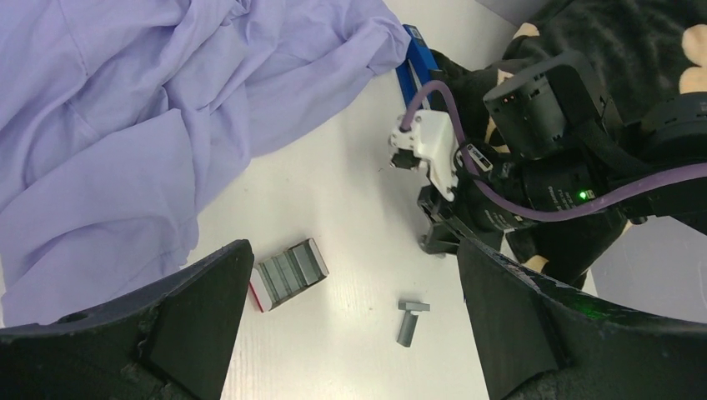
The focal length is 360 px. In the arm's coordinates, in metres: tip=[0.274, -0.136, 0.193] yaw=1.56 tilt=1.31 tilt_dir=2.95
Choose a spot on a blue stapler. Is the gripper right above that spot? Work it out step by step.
Blue stapler: at (413, 68)
Where the gripper would land: (226, 293)
Error right in the image ≈ 0.199 m
Error up in the image ≈ 0.303 m
Image right, in the arm's axes = (cos(yaw), sin(yaw)) = (cos(1.56), sin(1.56)) = (0.011, 1.000)
Image up, in the arm's axes = (-sin(yaw), cos(yaw)) = (-1.000, 0.011)
Move = error right * image right + error up * image up = 0.199 * (0.011, 1.000) + 0.303 * (-1.000, 0.011) = (-0.301, 0.202) m
Target = tip + move = (0.274, -0.136) + (-0.301, 0.202) = (-0.027, 0.066) m
Length of the move = sqrt((-0.301)^2 + 0.202^2) = 0.362 m
Lined up (within 0.02 m)? 0.362 >= 0.02, so no
